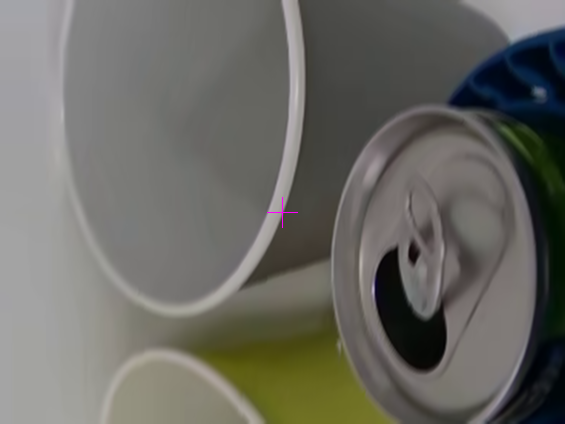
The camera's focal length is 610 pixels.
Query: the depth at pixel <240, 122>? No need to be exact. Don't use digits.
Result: Forty-four centimetres
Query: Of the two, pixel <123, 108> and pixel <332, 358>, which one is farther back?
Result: Pixel <123, 108>
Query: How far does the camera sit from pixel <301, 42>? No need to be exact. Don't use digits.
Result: Twenty-two centimetres
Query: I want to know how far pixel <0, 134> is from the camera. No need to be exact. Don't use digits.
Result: Thirty-four centimetres
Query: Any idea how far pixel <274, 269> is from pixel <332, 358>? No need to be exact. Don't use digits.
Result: Eight centimetres
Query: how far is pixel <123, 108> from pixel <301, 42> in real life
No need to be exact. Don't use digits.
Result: Nineteen centimetres
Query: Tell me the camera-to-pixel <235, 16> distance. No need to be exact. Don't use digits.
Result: Forty centimetres
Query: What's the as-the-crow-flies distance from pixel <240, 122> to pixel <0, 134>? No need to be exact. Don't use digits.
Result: Sixteen centimetres
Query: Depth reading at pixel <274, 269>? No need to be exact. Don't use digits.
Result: Twenty-seven centimetres
